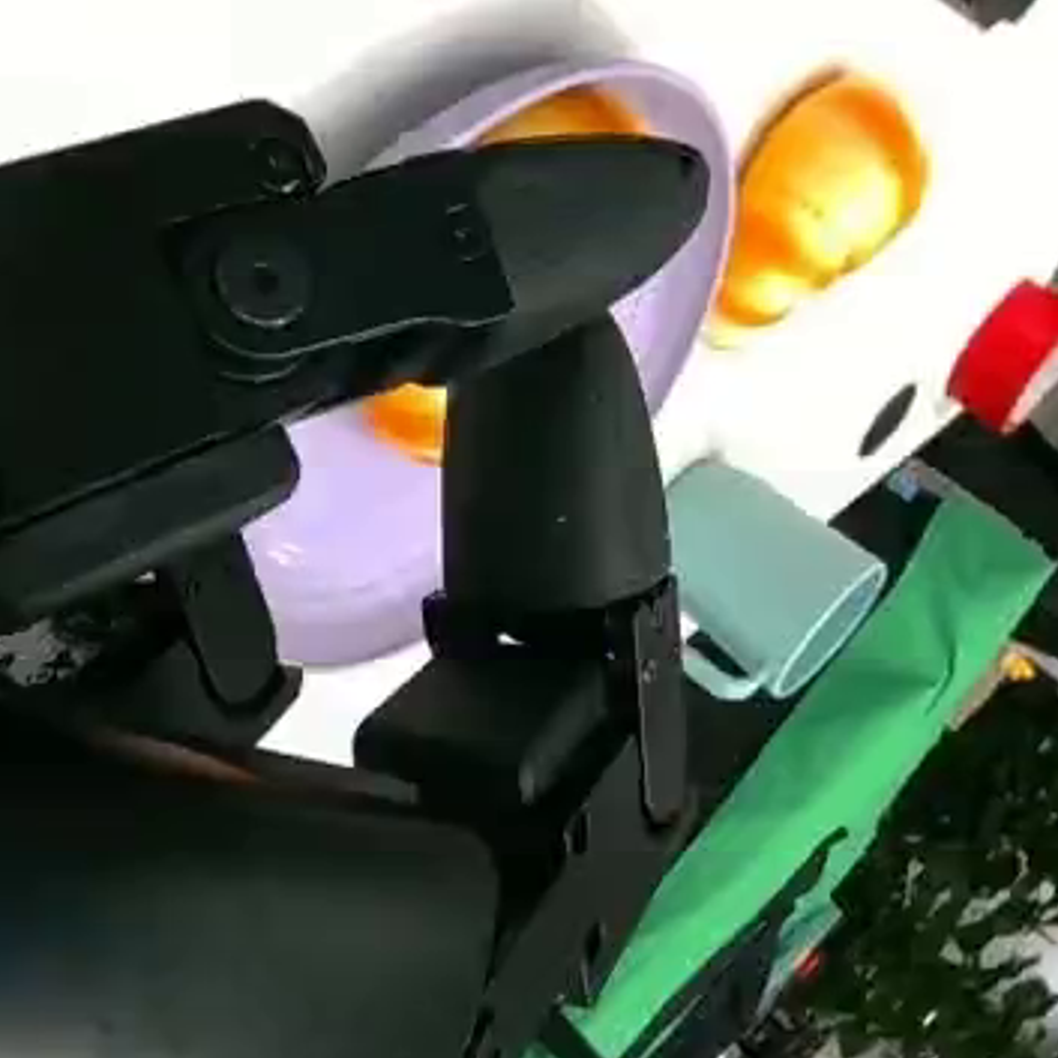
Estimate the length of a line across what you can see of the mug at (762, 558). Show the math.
True span ~ 7.2 cm
Edge pixels: (709, 636), (797, 507)
Apparent span = sqrt((797 - 709)**2 + (636 - 507)**2) = 156 px
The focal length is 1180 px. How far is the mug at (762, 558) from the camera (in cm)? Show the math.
Depth = focal length * true span / apparent span = 1180 * 7.2 / 156 = 54.5 cm
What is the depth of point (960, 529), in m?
1.17
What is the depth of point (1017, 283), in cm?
77.0
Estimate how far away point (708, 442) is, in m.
0.54
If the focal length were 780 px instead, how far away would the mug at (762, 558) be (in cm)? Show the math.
Depth = focal length * true span / apparent span = 780 * 7.2 / 156 = 36.0 cm
